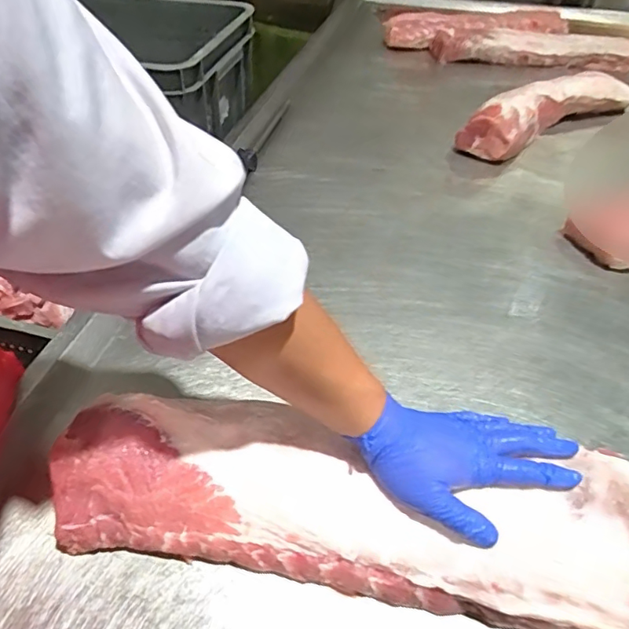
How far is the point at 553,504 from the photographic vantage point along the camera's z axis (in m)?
0.419

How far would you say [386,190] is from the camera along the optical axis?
0.893 m

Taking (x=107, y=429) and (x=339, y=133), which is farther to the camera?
(x=339, y=133)

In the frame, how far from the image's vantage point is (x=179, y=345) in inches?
12.78

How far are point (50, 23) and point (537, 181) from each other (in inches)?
35.06

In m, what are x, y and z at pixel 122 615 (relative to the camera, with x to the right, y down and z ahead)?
(-0.151, 0.237, 0.392)

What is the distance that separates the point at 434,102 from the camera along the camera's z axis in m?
1.183

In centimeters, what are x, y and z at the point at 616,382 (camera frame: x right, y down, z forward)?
(34.3, 7.8, 61.2)

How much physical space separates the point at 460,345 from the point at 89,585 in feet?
1.530

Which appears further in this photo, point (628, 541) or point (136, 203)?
point (628, 541)

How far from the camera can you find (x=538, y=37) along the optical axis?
139.3 cm

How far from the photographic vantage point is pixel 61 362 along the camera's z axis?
0.550 metres

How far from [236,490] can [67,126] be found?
0.296 metres

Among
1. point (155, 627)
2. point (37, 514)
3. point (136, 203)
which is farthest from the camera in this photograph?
point (37, 514)

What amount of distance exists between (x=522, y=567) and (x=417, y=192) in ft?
2.086

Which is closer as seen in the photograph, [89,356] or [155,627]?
[155,627]

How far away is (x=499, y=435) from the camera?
0.450 m

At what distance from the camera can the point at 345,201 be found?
2.796ft

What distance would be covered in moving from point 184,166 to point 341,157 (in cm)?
71.2

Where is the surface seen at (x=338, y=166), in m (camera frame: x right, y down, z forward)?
(0.041, -0.265, 0.944)

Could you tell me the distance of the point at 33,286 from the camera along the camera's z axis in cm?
32.4

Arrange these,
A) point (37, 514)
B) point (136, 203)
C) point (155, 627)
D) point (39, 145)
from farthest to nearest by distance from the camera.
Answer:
point (37, 514) → point (155, 627) → point (136, 203) → point (39, 145)

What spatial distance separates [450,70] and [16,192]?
4.505 ft
